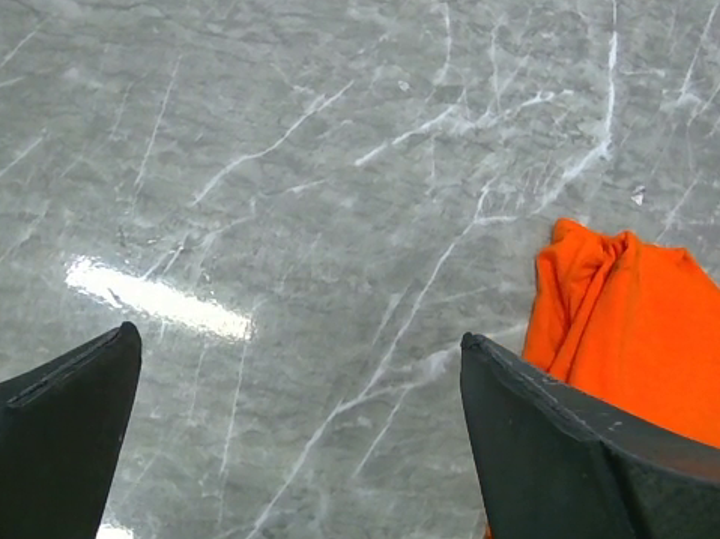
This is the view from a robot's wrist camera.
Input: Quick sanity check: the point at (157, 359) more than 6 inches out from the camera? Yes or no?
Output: Yes.
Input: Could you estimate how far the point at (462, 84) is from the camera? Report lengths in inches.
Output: 15.7 inches or so.
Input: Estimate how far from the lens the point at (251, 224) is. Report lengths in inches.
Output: That's 13.5 inches.
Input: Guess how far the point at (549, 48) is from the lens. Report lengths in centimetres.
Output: That's 42.2 centimetres.
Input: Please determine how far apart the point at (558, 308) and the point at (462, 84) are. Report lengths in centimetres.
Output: I get 16.0 centimetres.
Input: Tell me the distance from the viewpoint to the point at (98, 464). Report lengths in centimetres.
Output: It's about 11.9 centimetres away.
